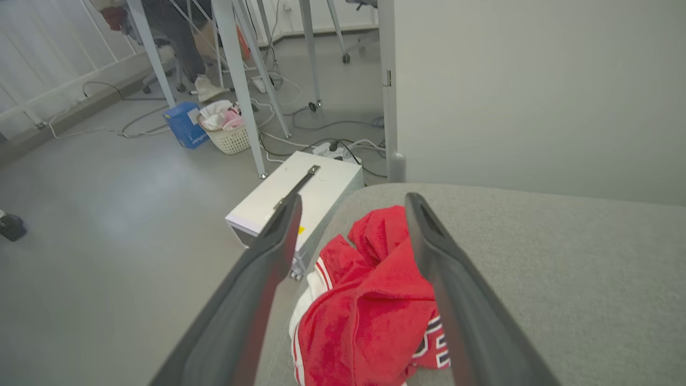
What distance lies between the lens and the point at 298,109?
1.543m

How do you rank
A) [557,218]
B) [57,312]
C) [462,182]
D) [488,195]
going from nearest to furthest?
[557,218]
[488,195]
[462,182]
[57,312]

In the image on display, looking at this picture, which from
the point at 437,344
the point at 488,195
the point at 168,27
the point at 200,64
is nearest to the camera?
the point at 437,344

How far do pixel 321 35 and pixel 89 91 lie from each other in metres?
2.128

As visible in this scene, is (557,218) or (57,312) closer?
(557,218)

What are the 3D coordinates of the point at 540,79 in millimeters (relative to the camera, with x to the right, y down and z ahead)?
(346, -185, 444)

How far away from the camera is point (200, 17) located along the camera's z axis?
183.7 centimetres

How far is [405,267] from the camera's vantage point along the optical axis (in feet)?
0.732

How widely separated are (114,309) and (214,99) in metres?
1.400

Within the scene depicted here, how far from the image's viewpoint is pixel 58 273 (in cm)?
86.5

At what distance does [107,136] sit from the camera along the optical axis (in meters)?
1.681

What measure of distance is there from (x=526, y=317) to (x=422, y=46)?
0.454 metres

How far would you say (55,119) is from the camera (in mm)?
1817

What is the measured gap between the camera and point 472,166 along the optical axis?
61.5 centimetres

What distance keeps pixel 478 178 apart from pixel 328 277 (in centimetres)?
48.0

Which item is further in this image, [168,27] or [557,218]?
[168,27]

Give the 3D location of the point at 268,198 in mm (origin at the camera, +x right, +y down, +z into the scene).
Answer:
(-205, 37, 729)

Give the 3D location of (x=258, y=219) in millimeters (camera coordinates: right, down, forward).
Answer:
(-215, 89, 671)

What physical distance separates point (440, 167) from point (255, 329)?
65.1cm

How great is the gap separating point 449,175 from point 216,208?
825 mm

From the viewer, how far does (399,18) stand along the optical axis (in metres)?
0.464

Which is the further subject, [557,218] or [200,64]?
[200,64]

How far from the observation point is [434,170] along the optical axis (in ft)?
2.178
